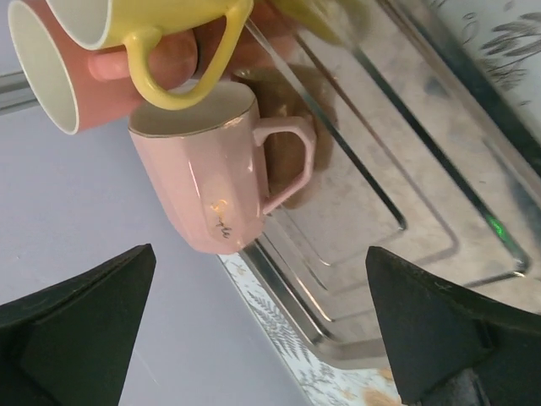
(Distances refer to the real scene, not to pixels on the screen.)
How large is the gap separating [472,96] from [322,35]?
85 mm

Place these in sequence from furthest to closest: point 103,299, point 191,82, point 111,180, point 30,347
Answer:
point 111,180, point 191,82, point 103,299, point 30,347

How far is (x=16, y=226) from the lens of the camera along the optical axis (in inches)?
15.42

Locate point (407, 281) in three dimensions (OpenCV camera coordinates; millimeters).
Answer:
(40, 23, 107)

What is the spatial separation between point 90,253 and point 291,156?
29.9cm

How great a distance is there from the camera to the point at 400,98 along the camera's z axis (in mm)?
186

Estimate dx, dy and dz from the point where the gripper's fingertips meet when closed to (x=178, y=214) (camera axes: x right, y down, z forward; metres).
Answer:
(-0.056, -0.013, 0.091)

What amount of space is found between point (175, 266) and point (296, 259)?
22.5cm

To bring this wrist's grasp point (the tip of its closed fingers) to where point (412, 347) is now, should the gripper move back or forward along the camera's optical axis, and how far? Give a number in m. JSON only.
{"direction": "back", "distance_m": 0.046}

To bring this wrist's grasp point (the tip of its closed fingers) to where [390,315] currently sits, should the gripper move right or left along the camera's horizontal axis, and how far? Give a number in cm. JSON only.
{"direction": "right", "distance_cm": 4.5}

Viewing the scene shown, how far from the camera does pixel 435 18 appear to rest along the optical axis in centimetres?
15.6

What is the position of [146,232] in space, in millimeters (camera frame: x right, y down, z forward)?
(-161, 38, 468)

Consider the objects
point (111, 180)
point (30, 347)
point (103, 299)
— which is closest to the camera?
point (30, 347)

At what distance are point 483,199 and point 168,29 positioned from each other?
17.5 centimetres

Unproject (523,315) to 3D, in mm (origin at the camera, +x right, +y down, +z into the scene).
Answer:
(55, 25, 79)

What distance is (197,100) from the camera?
0.183m

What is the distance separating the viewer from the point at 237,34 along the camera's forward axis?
197mm

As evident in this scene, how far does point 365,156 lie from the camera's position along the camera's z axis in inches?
8.53

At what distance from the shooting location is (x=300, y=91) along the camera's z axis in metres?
0.228

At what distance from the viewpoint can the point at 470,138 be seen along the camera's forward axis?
0.559 feet

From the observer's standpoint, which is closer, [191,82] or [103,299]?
[103,299]

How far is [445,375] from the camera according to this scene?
0.276 feet

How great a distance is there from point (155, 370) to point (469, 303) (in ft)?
1.395

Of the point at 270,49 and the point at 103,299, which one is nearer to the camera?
the point at 103,299

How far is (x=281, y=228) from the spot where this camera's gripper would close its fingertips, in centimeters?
15.7

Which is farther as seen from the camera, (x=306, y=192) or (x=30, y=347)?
(x=306, y=192)
